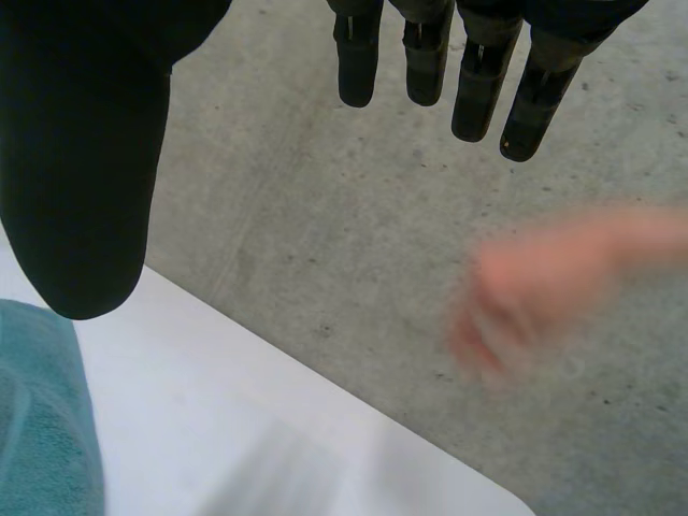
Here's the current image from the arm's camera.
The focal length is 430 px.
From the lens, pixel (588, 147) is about 61.0 cm away.
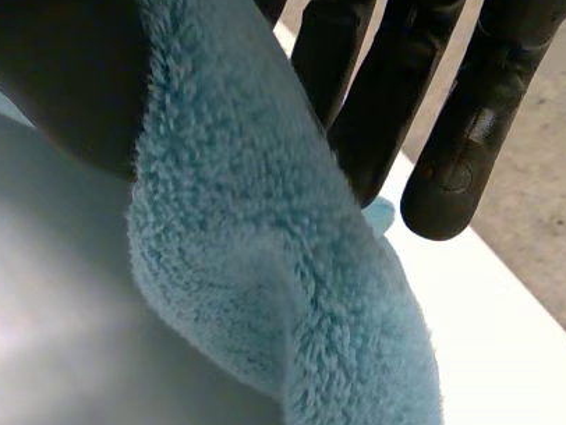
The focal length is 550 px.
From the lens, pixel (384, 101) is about 13.3 cm away.
